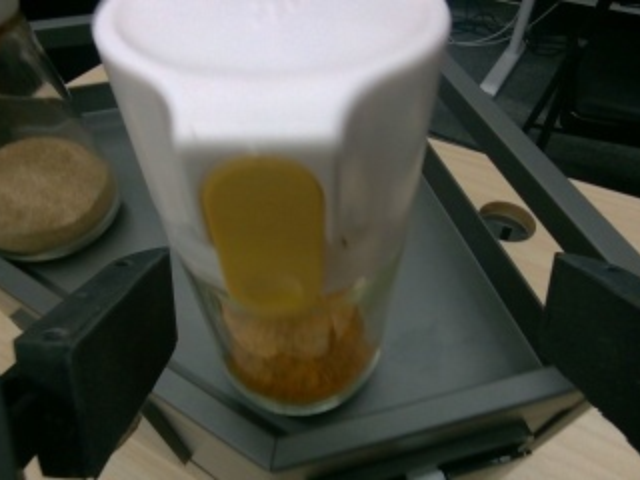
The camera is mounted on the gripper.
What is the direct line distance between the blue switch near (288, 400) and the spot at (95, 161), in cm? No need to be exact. I can't find the blue switch in this picture.
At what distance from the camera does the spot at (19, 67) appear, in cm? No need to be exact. Around 16 cm.
